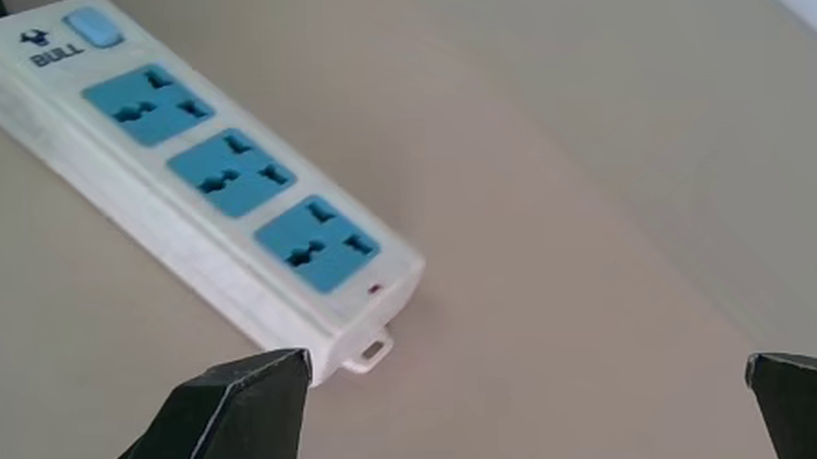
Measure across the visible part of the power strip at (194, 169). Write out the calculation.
Real span: about 5.9 cm
Opposite edges: (137, 240), (243, 110)
Apparent span = sqrt((243 - 137)^2 + (240 - 110)^2) = 168 px
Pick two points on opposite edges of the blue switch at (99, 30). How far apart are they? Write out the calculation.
Real span: about 1.9 cm
Opposite edges: (76, 10), (115, 44)
Apparent span = sqrt((115 - 76)^2 + (44 - 10)^2) = 52 px
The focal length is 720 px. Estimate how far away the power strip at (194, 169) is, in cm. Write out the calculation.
Distance = focal length * real span / apparent span = 720 * 5.9 / 168 = 25.3 cm
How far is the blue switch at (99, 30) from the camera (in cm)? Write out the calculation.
Distance = focal length * real span / apparent span = 720 * 1.9 / 52 = 26.3 cm
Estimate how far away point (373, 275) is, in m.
0.241
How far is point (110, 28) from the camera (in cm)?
25.5
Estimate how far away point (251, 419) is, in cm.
7.9
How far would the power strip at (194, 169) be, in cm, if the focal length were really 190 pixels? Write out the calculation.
Distance = focal length * real span / apparent span = 190 * 5.9 / 168 = 6.7 cm
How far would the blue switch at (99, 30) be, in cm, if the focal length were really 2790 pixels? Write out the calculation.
Distance = focal length * real span / apparent span = 2790 * 1.9 / 52 = 101.9 cm
